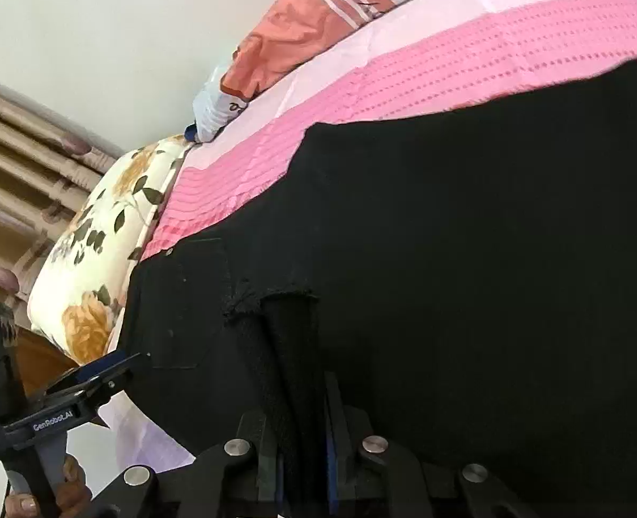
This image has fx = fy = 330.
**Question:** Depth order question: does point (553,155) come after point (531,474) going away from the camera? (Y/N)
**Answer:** Y

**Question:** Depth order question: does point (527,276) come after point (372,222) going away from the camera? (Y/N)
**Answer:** N

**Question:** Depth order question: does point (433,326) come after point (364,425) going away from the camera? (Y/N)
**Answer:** Y

